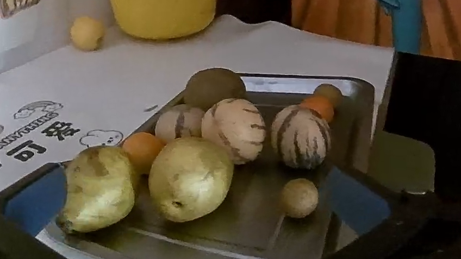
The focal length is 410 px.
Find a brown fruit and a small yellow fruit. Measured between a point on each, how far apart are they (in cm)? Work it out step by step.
Brown fruit: pixel (215, 87), depth ≈ 38.0 cm
Small yellow fruit: pixel (87, 33), depth ≈ 60.6 cm
Offset in the image plane ≈ 19.9 cm
Depth offset = 60.6 − 38.0 = 22.6 cm
Distance = √(offset in the image plane² + depth offset²) = √(19.9² + 22.6²) = 30.1 cm
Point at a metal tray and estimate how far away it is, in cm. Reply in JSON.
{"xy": [363, 113], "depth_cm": 34.8}
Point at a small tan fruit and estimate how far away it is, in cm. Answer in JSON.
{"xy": [299, 197], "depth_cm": 24.2}
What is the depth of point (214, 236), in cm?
24.5
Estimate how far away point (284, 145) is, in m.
0.30
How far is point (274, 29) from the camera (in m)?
0.67
